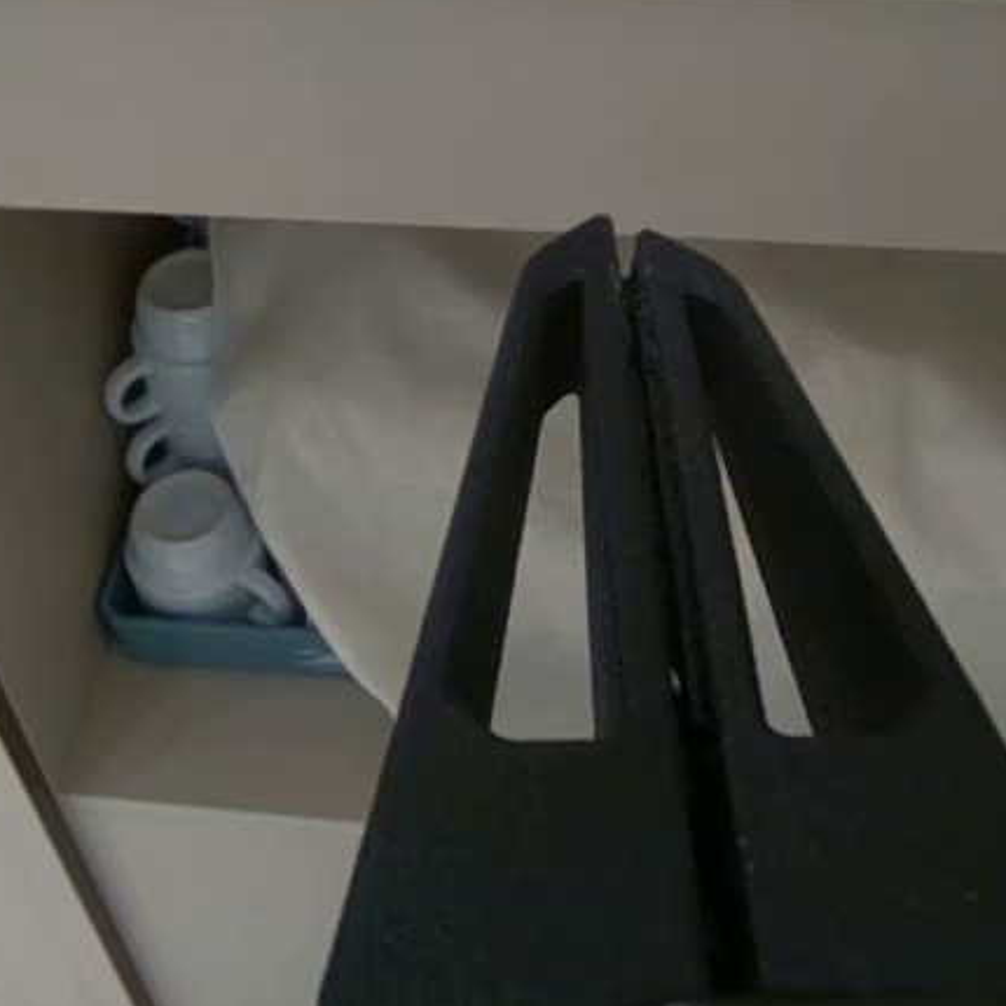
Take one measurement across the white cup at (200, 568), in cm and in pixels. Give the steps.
Real size ≈ 7.9 cm
Edges: (156, 482), (225, 616)
Size in the image = √((225 - 156)² + (616 - 482)²) = 151 px
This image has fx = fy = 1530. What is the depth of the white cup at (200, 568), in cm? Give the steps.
Depth = focal length · real size / size in the image = 1530 · 7.9 / 151 = 80.0 cm
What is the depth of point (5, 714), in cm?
71.6
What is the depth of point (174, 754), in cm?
78.8
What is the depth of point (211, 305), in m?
0.78
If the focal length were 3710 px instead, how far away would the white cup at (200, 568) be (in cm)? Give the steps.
Depth = focal length · real size / size in the image = 3710 · 7.9 / 151 = 194.1 cm
